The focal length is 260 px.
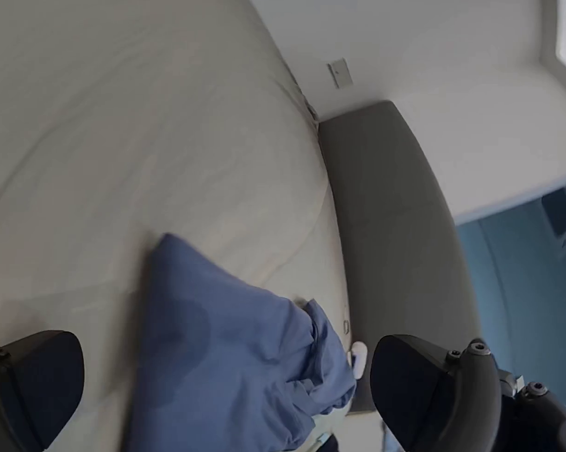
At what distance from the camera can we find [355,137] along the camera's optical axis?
1376mm

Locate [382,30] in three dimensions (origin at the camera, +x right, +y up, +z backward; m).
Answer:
(0.575, 0.984, -1.073)

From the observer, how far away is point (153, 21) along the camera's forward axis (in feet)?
0.657

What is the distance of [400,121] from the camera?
1.292 meters

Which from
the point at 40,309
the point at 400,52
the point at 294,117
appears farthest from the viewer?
the point at 400,52

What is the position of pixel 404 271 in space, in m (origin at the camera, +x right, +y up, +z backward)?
(0.483, -0.182, -0.980)

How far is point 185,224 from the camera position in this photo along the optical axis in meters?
0.193

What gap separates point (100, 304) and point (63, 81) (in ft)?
0.443

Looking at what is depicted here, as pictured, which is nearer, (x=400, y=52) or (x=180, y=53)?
(x=180, y=53)

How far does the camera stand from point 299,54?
3.884ft

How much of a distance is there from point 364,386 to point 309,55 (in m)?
1.532

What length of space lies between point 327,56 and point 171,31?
123.5 centimetres

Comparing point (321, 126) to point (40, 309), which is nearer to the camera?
point (40, 309)

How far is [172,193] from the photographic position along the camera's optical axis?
18.6cm

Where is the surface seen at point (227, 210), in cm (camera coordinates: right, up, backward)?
(-5.6, 1.5, -26.0)

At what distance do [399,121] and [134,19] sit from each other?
141.9 centimetres

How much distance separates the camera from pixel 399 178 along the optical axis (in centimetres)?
115.9

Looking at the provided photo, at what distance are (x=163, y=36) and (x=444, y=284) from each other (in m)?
1.099

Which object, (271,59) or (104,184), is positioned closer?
(104,184)

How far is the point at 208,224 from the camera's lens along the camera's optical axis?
8.83 inches

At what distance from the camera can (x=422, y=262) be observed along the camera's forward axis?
0.963m

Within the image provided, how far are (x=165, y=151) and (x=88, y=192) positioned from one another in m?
0.084

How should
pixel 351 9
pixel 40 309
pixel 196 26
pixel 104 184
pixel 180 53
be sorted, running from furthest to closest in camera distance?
pixel 351 9 > pixel 196 26 > pixel 180 53 > pixel 104 184 > pixel 40 309
